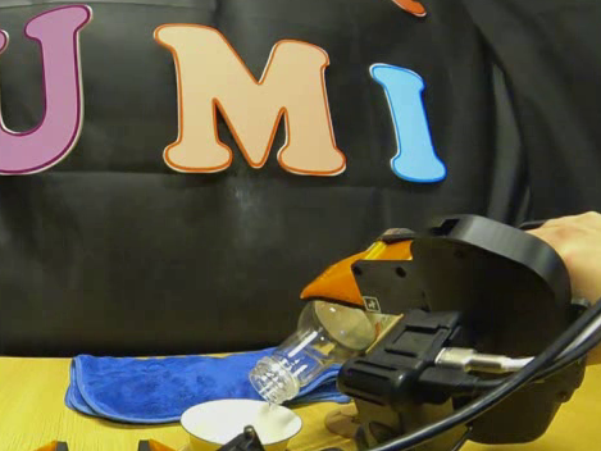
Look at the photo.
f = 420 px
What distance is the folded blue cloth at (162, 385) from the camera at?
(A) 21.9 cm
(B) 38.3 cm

B

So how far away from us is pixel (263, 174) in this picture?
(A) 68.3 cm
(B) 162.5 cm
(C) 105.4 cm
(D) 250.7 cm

A

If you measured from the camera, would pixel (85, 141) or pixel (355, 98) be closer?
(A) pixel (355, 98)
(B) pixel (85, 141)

B

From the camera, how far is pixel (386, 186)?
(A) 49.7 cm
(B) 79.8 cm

B

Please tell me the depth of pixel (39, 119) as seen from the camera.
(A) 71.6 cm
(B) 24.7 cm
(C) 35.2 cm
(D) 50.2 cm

D

